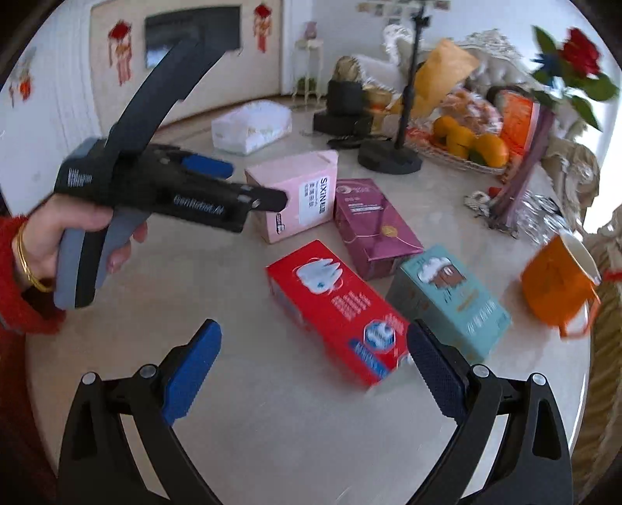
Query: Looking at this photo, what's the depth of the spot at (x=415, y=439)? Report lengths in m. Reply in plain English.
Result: It's roughly 0.107 meters from the lens.
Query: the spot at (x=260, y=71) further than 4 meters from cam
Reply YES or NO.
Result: NO
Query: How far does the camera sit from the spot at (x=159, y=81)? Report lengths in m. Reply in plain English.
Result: 0.075 meters or so.
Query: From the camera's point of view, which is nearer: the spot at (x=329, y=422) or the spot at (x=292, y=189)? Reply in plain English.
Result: It looks like the spot at (x=329, y=422) is nearer.
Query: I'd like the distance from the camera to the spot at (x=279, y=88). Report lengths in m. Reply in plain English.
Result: Close to 2.859 meters.
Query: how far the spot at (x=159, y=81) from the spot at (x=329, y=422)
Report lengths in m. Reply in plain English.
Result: It's about 0.210 meters.
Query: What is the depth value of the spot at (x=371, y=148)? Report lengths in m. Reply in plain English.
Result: Roughly 0.362 meters from the viewpoint.
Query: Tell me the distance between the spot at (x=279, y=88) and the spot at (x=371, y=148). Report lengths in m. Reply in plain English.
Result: Close to 3.428 meters.
